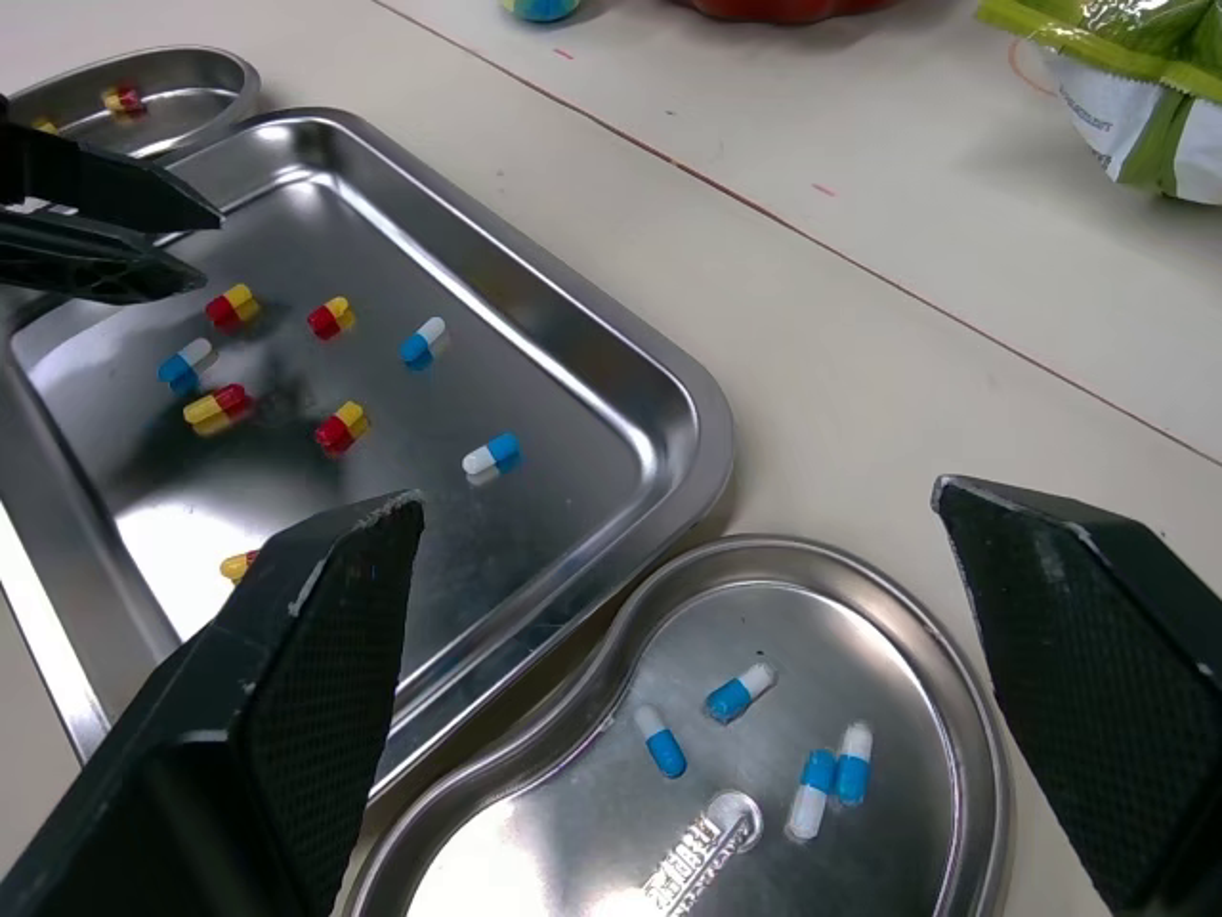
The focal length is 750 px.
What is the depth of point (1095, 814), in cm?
7.2
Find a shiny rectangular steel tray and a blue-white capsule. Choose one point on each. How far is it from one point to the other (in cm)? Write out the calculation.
Shiny rectangular steel tray: at (125, 507), depth ≈ 25.8 cm
Blue-white capsule: at (860, 740), depth ≈ 19.5 cm
Offset across the image ≈ 24.3 cm
Depth offset = 25.8 - 19.5 = 6.3 cm
Distance = √(offset across the image² + depth offset²) = √(24.3² + 6.3²) = 25.1 cm
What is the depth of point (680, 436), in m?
0.24
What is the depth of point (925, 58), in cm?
39.4
